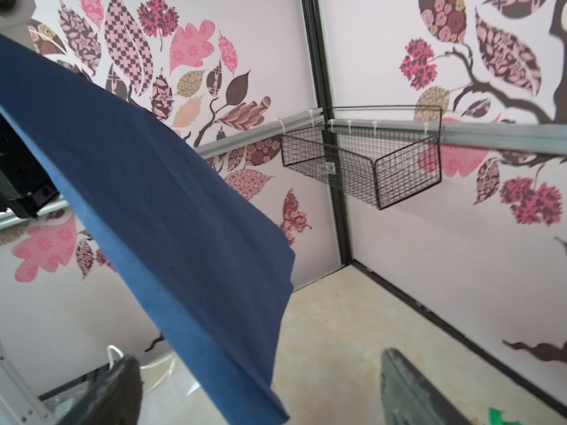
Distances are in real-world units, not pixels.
The straight-line distance between point (477,374) and point (421,413) is 68 centimetres.
The estimated depth of point (477,374) from the camera is 62 centimetres.
Looking through the camera, point (441,93) is about 58 centimetres away.
Comparing how far point (364,279) and point (460,365) are from the camera, the nearer is point (460,365).
Point (260,151) lies at roughly 83 centimetres from the camera.
The depth at point (421,413) is 8 centimetres.
From where the picture was taken, point (368,278) is about 91 centimetres away.
